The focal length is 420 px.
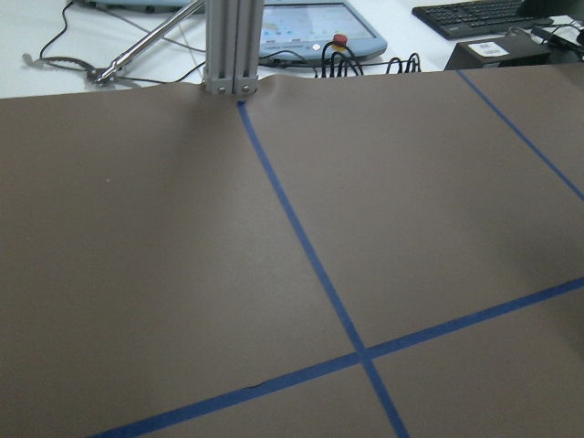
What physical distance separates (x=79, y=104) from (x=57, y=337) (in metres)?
0.29

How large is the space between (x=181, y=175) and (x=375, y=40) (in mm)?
616

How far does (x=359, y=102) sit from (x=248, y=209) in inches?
10.36

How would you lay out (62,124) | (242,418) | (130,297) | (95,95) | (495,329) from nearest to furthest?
(242,418)
(130,297)
(495,329)
(62,124)
(95,95)

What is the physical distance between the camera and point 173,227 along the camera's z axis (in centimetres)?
41.0

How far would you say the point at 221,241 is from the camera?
1.347 ft

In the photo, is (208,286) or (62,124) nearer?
(208,286)

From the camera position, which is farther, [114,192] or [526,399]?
[114,192]

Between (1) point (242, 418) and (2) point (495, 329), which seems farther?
(2) point (495, 329)

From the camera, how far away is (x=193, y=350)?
1.115ft

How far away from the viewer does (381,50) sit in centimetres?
88.2

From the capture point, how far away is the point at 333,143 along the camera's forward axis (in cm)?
53.2

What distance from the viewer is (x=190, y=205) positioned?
43.1 centimetres

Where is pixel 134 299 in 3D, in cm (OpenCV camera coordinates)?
(-13.3, 6.7, 35.8)

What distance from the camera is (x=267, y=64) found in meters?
0.79

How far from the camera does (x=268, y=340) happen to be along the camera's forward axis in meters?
0.36

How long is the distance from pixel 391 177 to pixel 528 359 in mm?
240

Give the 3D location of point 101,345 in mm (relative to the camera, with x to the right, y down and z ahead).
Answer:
(-148, 97, 330)

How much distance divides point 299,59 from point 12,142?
19.46 inches

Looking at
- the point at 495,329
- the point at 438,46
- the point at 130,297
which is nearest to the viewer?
the point at 130,297

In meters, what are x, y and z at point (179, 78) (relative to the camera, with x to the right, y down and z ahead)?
(-0.194, -0.245, 0.730)

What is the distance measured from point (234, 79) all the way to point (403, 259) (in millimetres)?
307

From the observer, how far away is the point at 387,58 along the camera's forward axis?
2.974 feet
